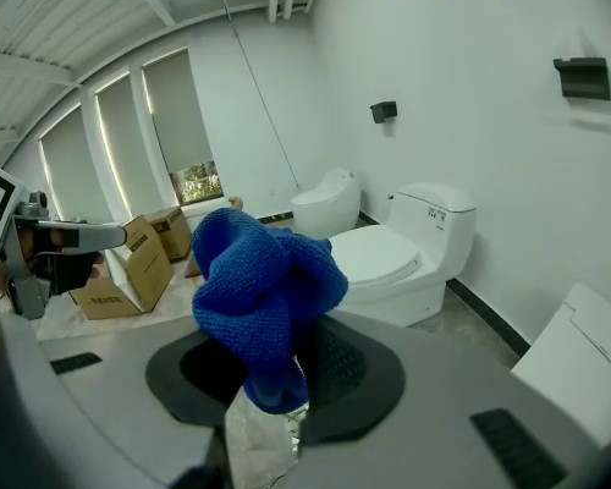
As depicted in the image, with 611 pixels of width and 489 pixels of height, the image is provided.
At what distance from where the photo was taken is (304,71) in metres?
1.521

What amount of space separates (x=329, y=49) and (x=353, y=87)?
1.891ft

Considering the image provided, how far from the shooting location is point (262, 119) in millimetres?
1719

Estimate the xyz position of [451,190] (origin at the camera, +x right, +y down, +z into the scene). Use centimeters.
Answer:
(60.4, -19.9, 65.0)

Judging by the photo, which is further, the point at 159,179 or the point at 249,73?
the point at 159,179

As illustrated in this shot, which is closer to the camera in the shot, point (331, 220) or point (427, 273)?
point (427, 273)

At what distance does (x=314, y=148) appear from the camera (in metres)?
1.953

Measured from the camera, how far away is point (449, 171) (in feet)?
2.636

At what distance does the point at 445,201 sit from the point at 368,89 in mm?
1105

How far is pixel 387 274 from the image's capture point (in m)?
0.631

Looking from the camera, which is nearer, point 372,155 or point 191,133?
point 372,155

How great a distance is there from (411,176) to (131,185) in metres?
3.151

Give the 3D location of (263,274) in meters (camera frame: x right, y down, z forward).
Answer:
(-0.017, 0.012, 0.073)

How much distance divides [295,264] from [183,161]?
255.4cm

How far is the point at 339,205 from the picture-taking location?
152.7 cm

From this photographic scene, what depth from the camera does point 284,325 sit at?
78 millimetres

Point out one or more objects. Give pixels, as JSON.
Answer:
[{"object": "cloth", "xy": [262, 297]}]

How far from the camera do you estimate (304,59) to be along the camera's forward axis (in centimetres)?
145.2
